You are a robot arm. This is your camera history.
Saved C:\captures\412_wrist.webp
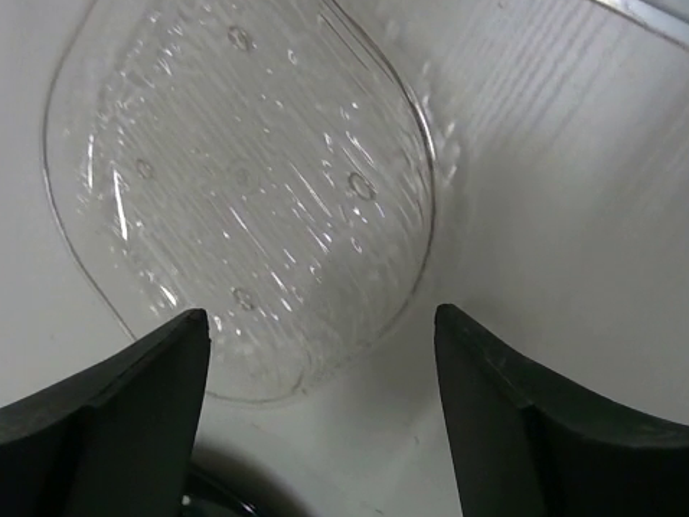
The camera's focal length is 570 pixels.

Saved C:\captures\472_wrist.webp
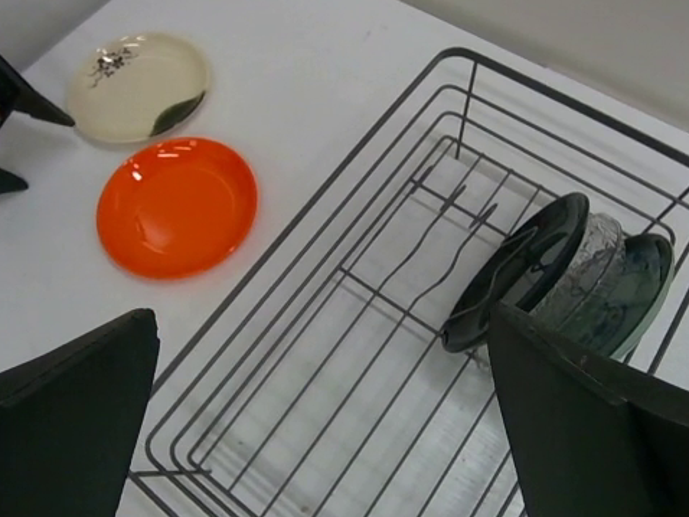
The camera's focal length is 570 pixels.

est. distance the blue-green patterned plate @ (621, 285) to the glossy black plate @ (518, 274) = 7 cm
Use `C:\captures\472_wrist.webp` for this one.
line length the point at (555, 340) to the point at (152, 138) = 54 cm
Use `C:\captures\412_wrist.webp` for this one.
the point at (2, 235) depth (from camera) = 27 cm
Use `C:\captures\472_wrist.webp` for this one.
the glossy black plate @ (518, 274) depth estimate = 39 cm
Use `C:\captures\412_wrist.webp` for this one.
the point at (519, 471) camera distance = 8 cm
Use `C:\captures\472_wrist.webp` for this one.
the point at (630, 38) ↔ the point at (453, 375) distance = 36 cm
